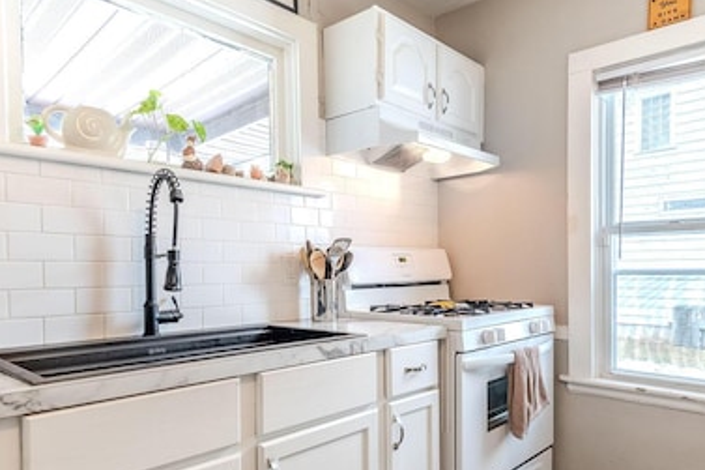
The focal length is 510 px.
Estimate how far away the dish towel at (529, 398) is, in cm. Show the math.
Opposite edges: (523, 348), (523, 437)
Real size: about 36.1 cm
Apparent size = 437 - 348 = 89 px
Depth = focal length * real size / apparent size = 510 * 36.1 / 89 = 206.9 cm
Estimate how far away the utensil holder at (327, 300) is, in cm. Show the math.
Opposite edges: (327, 279), (327, 321)
Real size: about 18.2 cm
Apparent size = 321 - 279 = 42 px
Depth = focal length * real size / apparent size = 510 * 18.2 / 42 = 221.0 cm
